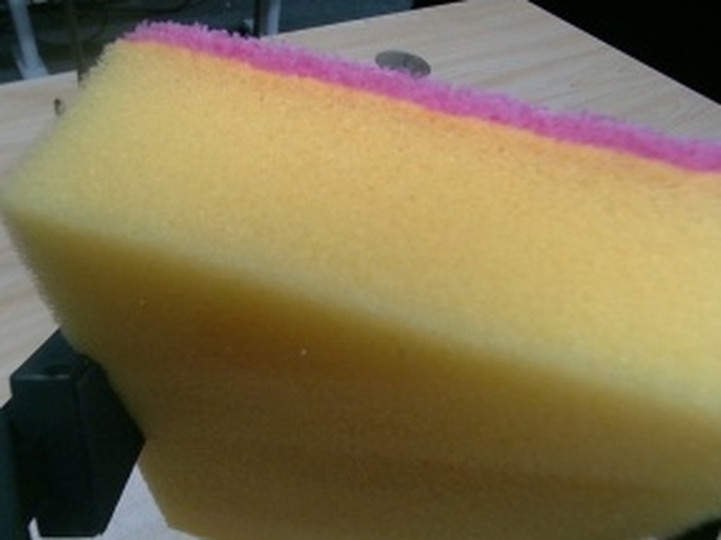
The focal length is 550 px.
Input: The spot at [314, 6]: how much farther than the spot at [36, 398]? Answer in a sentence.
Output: The gap is 207.2 cm.
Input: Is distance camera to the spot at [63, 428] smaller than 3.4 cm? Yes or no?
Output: No
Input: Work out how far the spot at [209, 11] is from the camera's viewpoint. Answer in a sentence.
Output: The depth is 188.8 cm.
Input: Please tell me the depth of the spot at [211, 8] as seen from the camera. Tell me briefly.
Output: Somewhere near 191.1 cm.
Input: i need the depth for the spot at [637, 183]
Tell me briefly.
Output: Around 4.8 cm.
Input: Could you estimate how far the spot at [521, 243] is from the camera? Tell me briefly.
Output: 4.5 cm from the camera.
